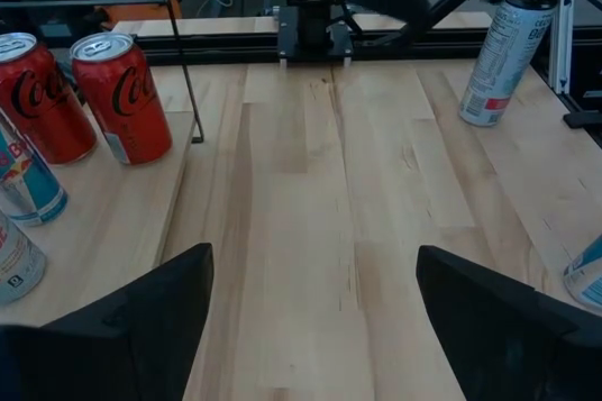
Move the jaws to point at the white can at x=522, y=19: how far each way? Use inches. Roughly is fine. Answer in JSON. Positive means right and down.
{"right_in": 9, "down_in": -4}
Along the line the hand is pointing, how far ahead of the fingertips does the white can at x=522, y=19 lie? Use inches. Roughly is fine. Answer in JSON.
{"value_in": 13}
